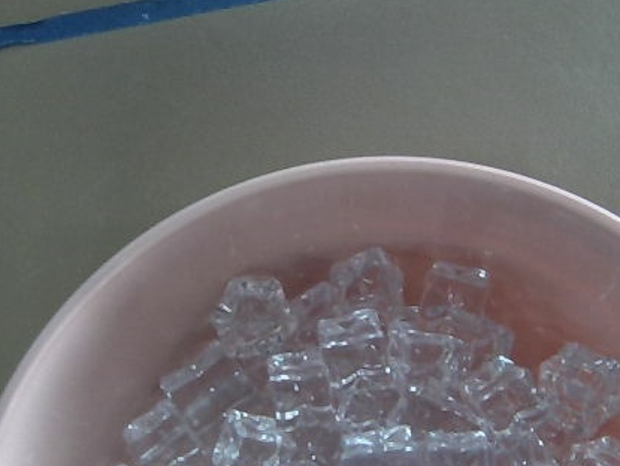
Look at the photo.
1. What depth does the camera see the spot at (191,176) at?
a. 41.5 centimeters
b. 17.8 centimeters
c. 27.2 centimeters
c. 27.2 centimeters
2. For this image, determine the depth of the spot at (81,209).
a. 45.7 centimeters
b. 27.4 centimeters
b. 27.4 centimeters
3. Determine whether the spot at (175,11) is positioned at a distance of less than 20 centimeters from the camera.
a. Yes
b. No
b. No
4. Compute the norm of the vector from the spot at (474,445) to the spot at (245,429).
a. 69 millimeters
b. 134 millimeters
a. 69 millimeters
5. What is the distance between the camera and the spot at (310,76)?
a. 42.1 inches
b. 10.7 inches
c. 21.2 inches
b. 10.7 inches
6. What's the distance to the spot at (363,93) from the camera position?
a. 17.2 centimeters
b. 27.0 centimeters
b. 27.0 centimeters
